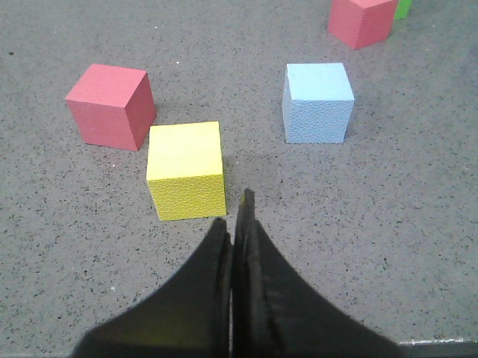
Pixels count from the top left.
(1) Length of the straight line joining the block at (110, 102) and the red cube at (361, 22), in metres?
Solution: It's about 0.332 m.
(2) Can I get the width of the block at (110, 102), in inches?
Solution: 3.6 in or so.
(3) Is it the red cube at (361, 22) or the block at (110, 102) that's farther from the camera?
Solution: The red cube is more distant.
